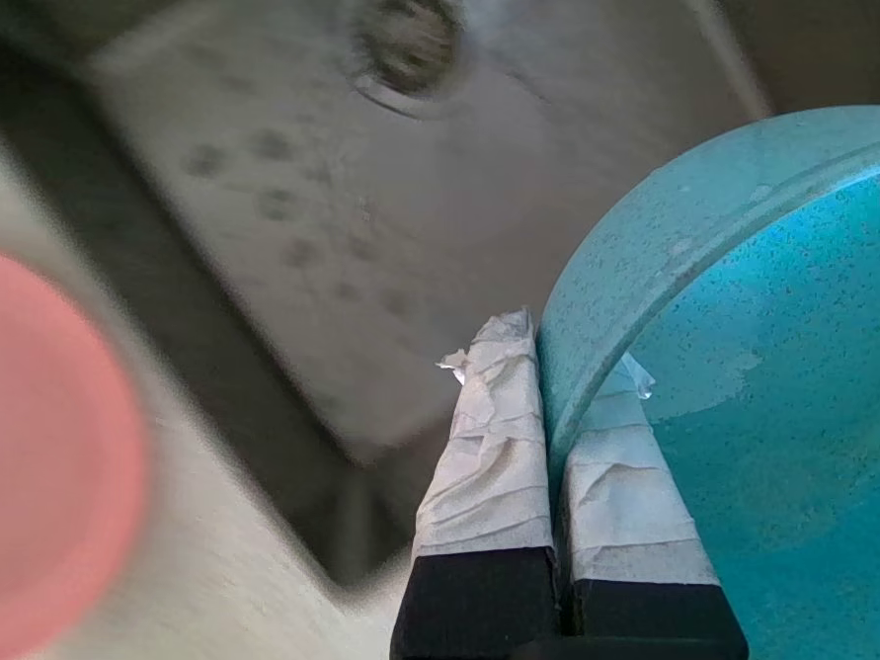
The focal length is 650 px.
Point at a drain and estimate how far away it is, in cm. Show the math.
Pixel: (421, 31)
Edges: (358, 49), (457, 49)
Size in pixels = 457 − 358 = 99 px
Actual size ≈ 8.2 cm
Distance from the camera = focal length × actual size ÷ size in pixels = 650 × 8.2 ÷ 99 = 53.8 cm
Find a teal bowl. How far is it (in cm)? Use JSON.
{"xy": [842, 280], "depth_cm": 16.0}
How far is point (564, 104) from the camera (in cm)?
55.6
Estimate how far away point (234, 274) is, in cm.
50.6
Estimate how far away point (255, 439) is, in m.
0.37
